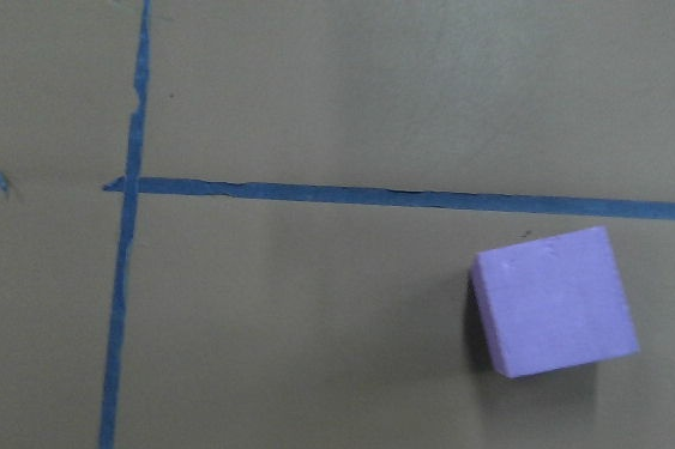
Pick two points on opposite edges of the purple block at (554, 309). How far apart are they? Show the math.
Real size: about 5.9 cm
Endpoints: (539, 240), (567, 365)
Apparent size = sqrt((567 - 539)^2 + (365 - 240)^2) = 128 px
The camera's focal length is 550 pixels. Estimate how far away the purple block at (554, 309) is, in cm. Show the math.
Depth = focal length * real size / apparent size = 550 * 5.9 / 128 = 25.4 cm
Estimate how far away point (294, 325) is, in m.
0.33
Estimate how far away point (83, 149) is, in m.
0.35
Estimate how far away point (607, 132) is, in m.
0.32
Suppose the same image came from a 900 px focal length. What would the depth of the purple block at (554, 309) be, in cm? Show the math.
Depth = focal length * real size / apparent size = 900 * 5.9 / 128 = 41.5 cm
